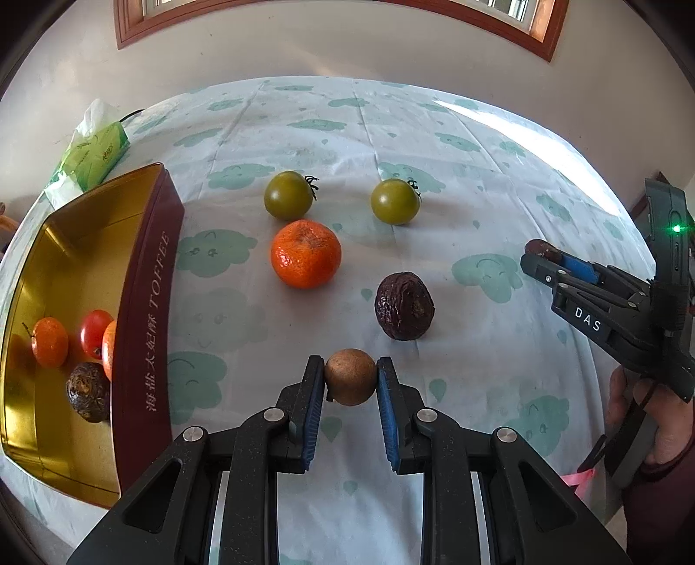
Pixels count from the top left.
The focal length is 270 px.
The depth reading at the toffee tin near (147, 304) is 12.2 centimeters.
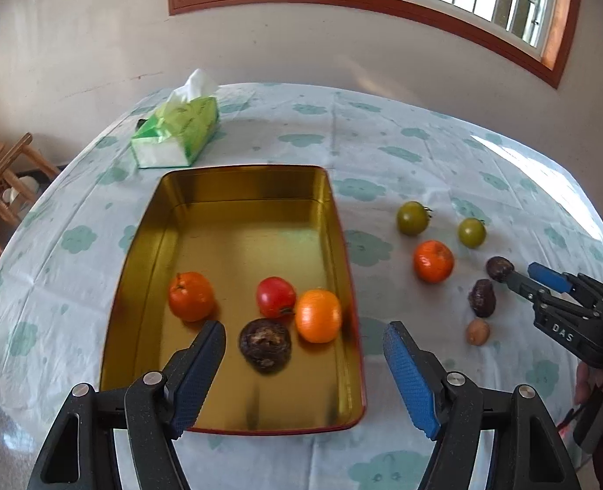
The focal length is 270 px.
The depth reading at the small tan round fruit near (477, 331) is 19.4 centimeters.
